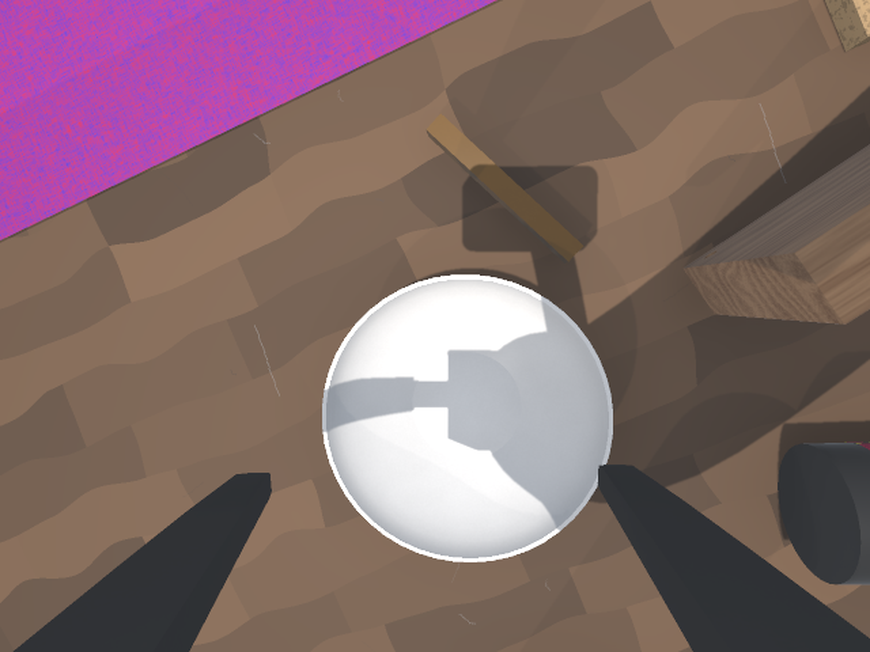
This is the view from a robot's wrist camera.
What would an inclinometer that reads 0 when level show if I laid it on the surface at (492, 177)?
1°
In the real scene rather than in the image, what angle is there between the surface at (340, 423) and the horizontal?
54°
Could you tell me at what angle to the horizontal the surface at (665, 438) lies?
0°
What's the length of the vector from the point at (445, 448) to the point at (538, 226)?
9.5 centimetres
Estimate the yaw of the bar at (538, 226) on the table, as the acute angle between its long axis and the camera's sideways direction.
43°
